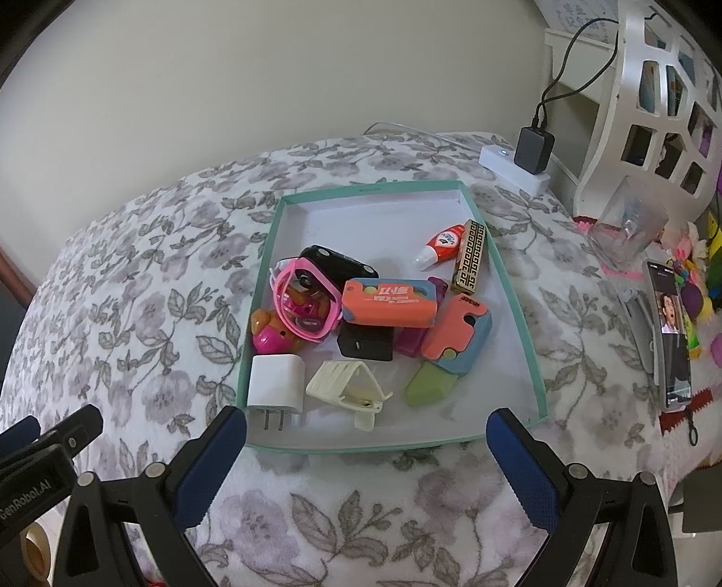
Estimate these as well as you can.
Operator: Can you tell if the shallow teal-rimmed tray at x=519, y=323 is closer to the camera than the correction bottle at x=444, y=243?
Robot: yep
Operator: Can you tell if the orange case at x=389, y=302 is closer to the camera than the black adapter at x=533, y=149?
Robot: yep
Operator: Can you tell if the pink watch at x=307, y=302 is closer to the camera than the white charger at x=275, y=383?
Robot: nope
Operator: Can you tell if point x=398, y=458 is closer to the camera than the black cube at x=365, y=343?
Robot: yep
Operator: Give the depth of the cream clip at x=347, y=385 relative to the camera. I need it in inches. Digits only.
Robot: 6.9
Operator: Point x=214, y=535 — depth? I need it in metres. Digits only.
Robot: 0.152
